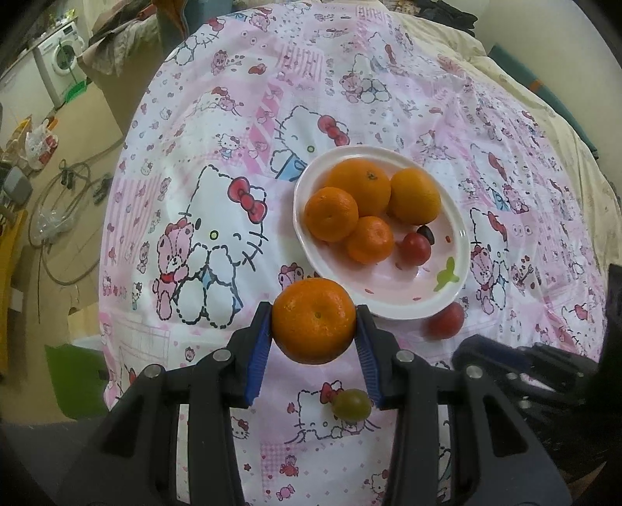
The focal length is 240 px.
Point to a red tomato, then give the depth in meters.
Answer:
(445,320), 0.190 meters

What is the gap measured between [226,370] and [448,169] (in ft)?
1.181

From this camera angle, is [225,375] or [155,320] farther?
[155,320]

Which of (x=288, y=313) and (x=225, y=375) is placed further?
(x=288, y=313)

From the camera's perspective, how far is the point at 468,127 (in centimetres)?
35.6

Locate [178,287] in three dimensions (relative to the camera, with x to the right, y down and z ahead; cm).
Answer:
(-10.4, 2.9, 16.4)

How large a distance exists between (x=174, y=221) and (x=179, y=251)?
0.100 ft

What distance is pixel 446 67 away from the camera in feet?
1.543

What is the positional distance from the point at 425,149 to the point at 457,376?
1.048ft

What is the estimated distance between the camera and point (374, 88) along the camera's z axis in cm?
31.4

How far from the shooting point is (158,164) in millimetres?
221

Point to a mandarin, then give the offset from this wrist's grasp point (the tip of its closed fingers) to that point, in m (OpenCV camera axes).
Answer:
[313,320], offset (0.001, -0.004, -0.030)

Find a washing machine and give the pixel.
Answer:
(64,58)

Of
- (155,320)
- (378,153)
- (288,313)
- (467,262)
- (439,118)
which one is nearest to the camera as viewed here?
(288,313)

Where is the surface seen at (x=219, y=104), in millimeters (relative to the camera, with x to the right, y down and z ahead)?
(-113, -177, 237)

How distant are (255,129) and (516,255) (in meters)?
0.401

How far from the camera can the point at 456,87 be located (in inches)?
15.24

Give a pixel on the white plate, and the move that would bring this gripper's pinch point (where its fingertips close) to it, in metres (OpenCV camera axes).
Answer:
(393, 308), offset (0.068, 0.014, 0.058)

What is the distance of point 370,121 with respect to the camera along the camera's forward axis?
0.959ft

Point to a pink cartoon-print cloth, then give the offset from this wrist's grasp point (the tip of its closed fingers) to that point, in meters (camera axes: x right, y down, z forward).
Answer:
(218, 164), offset (-0.088, -0.115, 0.071)

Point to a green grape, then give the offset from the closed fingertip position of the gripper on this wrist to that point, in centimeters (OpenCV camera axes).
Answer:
(352, 405), offset (3.0, 8.3, 2.1)

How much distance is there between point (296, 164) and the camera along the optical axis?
0.244 m

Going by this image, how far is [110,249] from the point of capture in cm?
19.7
